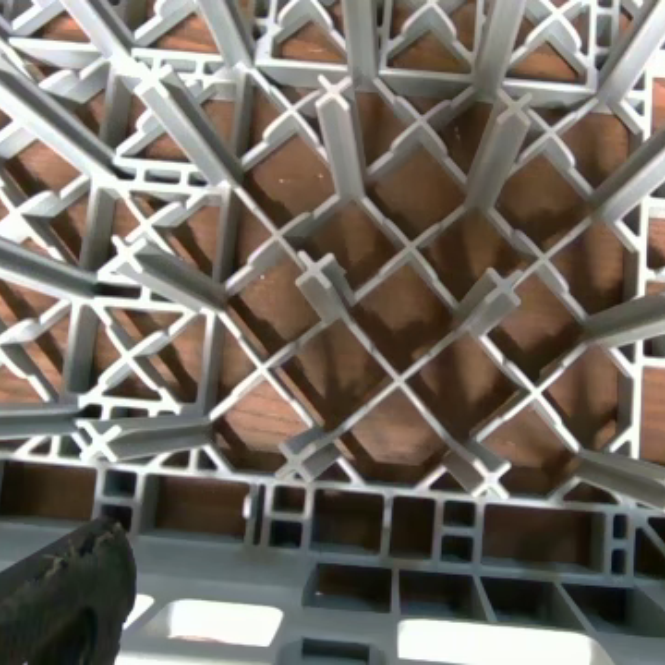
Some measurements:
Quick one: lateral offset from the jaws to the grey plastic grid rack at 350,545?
It comes to 19mm left.
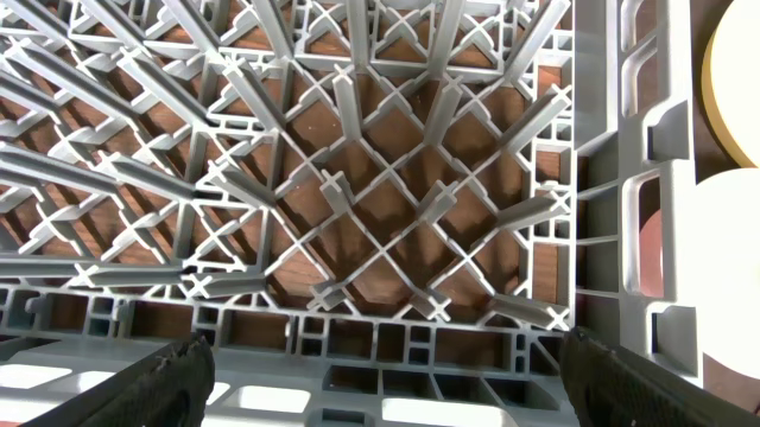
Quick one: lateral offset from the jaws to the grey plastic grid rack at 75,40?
It comes to 220mm left.
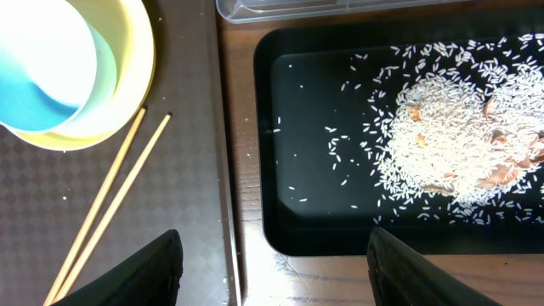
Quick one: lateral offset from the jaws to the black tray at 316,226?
It comes to 44mm right.
